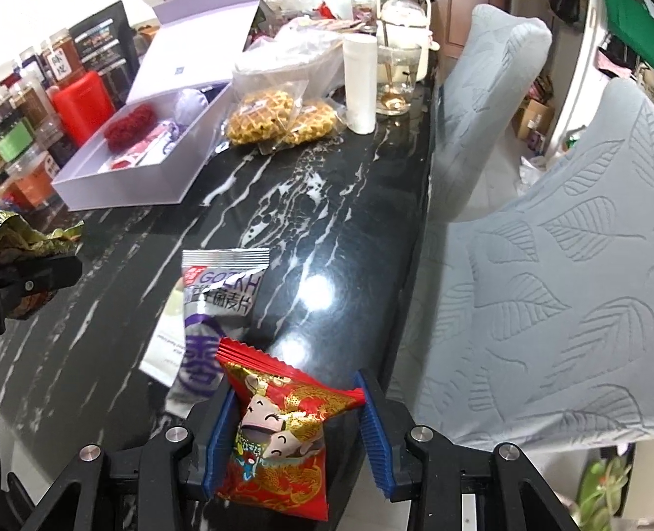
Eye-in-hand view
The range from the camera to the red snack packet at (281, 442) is 7.5 centimeters.
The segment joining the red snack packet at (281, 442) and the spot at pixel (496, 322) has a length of 38.3 centimeters.
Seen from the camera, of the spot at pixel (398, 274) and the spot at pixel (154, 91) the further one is the spot at pixel (154, 91).
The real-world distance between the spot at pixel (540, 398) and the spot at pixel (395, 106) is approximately 40.8 centimeters.
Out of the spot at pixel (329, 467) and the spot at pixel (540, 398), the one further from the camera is the spot at pixel (540, 398).
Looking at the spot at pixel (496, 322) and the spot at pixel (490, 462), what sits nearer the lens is the spot at pixel (490, 462).
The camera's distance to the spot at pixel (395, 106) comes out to 38.3 centimeters.
